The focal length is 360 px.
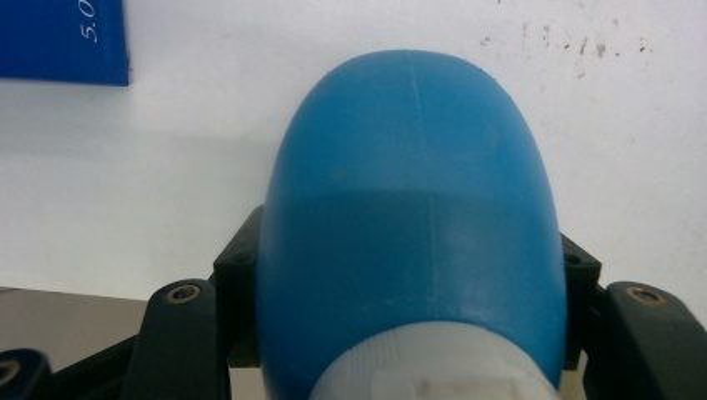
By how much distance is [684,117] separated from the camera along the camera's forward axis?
0.21 m

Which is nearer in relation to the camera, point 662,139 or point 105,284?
point 662,139

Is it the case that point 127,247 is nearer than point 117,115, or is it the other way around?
point 117,115

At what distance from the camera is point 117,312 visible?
0.25 m

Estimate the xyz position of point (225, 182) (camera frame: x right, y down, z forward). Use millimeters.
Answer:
(-76, -11, 215)

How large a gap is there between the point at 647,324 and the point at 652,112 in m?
0.20

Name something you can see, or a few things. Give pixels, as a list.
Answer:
- blue bottle [412, 207]

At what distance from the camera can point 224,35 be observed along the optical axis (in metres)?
0.19

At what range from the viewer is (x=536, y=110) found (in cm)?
20.6

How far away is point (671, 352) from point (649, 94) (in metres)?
0.21

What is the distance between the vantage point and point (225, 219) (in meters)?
0.22

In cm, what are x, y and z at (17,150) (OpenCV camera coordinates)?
(-19.5, -2.9, 20.8)

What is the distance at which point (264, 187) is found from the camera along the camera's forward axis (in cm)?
21.6

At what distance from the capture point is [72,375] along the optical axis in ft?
0.21

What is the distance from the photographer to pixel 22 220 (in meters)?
0.22

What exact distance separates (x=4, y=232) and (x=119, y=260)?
7.0 cm

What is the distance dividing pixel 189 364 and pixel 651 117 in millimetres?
261

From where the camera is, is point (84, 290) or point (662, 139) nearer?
point (662, 139)
